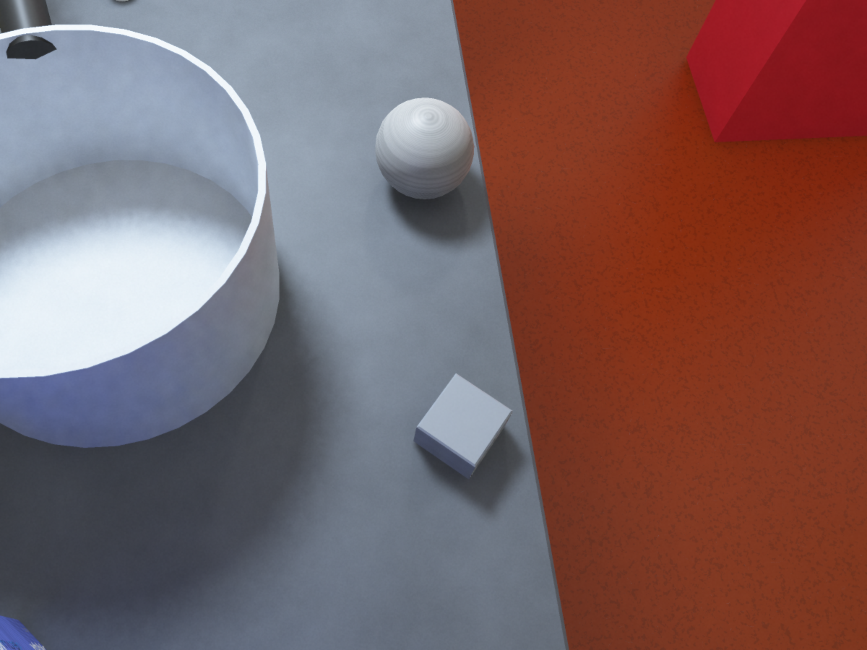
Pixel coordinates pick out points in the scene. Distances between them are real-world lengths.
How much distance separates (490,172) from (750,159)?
0.523 metres

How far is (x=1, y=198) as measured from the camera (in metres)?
0.409

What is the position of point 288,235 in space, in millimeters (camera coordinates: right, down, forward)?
(-78, -49, 425)

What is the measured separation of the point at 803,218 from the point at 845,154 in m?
0.202

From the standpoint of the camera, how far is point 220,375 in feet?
1.177

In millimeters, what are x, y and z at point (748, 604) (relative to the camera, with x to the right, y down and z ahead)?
(472, 419, 1180)

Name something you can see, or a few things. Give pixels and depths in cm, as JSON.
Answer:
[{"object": "ball", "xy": [424, 148], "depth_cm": 39.9}]

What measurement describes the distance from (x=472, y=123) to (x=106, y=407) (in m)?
0.265

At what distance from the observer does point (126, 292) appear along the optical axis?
397mm

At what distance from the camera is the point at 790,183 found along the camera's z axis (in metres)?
1.533

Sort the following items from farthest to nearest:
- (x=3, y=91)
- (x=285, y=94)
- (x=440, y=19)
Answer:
(x=440, y=19), (x=285, y=94), (x=3, y=91)

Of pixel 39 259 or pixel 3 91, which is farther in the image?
pixel 39 259

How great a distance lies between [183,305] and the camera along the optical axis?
1.303ft

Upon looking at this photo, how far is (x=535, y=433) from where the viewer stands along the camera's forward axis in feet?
4.152

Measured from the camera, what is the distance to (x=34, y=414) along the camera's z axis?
320 mm

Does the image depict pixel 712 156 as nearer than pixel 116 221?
No

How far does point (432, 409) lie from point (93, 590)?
0.167 meters

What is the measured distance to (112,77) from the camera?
0.377 m
